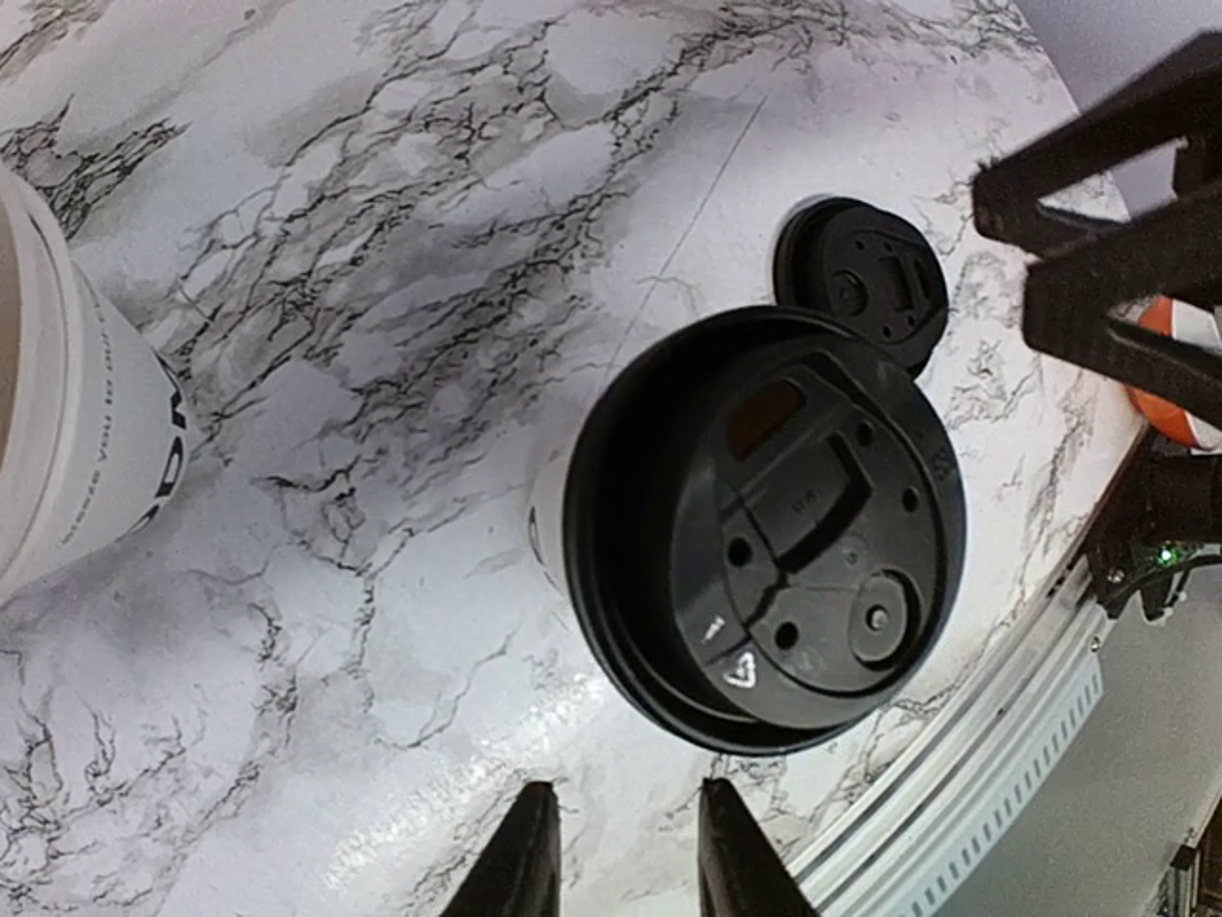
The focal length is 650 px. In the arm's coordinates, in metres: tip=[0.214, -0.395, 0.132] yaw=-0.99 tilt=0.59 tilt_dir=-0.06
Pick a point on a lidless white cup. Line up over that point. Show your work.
Lidless white cup: pixel (96, 421)
Going straight down, the gripper lands at: (495, 645)
Gap right in the picture: about -0.091 m
Gap up in the picture: about 0.064 m
Picture right, in the arm's axes = (cos(yaw), sin(yaw)) = (cos(-0.99), sin(-0.99)) = (0.549, -0.836)
Picture up, in the arm's axes = (-sin(yaw), cos(yaw)) = (0.836, 0.549)
Move = gap right * picture right + gap up * picture up = -0.091 * (0.549, -0.836) + 0.064 * (0.836, 0.549) = (0.004, 0.111) m
Goal = tip + move = (0.214, -0.395) + (0.004, 0.111) = (0.218, -0.284) m
Length of the move = sqrt(0.004^2 + 0.111^2) = 0.111 m
Lined up to begin with (within 0.02 m)? 0.111 >= 0.02, so no
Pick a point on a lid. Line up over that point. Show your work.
Lid: pixel (850, 262)
Going straight down, the gripper lands at: (495, 645)
Gap right in the picture: about 0.139 m
Gap up in the picture: about 0.141 m
Picture right, in the arm's axes = (cos(yaw), sin(yaw)) = (cos(-0.99), sin(-0.99)) = (0.549, -0.836)
Picture up, in the arm's axes = (-sin(yaw), cos(yaw)) = (0.836, 0.549)
Move = gap right * picture right + gap up * picture up = 0.139 * (0.549, -0.836) + 0.141 * (0.836, 0.549) = (0.194, -0.039) m
Goal = tip + move = (0.214, -0.395) + (0.194, -0.039) = (0.408, -0.434) m
Length of the move = sqrt(0.194^2 + (-0.039)^2) = 0.198 m
Lined up to begin with (within 0.02 m)? 0.198 >= 0.02, so no
